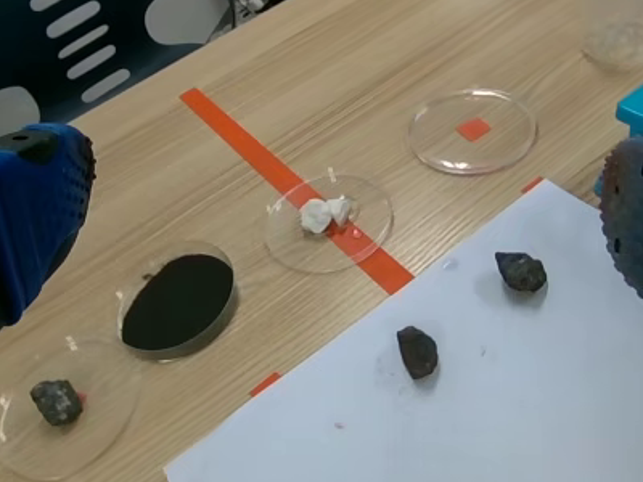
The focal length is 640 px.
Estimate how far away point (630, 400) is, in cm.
30.7
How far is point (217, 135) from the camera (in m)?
0.564
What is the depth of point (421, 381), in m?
0.342
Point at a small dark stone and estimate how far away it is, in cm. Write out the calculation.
Position in the image: (418, 349)
Opposite edges: (407, 328), (429, 373)
Span in the image = √((429 - 407)² + (373 - 328)²) = 50 px
Real span ≈ 2.6 cm
Depth = focal length · real span / span in the image = 640 · 2.6 / 50 = 33.3 cm
